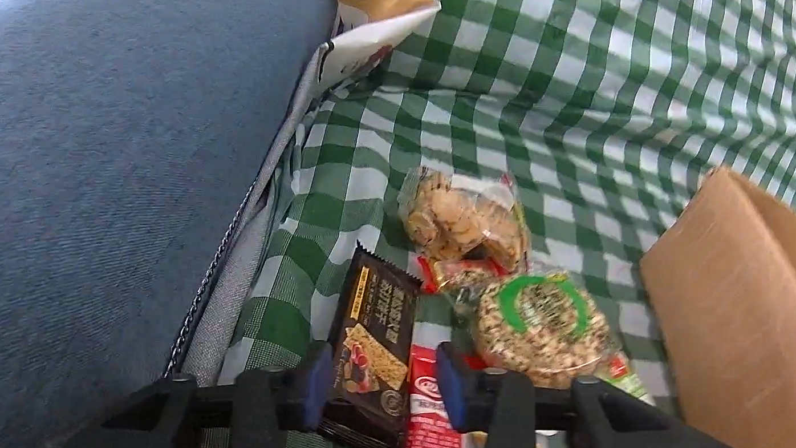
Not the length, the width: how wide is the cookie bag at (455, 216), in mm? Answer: 56 mm.
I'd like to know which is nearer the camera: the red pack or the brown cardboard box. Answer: The red pack.
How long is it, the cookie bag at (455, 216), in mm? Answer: 90 mm.
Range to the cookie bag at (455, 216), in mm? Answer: 275 mm.
